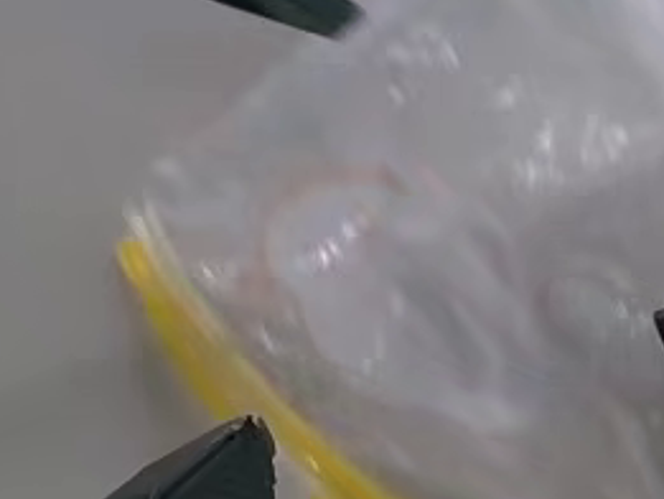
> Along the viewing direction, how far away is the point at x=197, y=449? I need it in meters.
0.093 meters
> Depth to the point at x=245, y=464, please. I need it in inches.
3.9 inches
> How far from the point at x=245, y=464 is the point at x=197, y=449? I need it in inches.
0.3 inches
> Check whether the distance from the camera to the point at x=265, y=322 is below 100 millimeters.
no
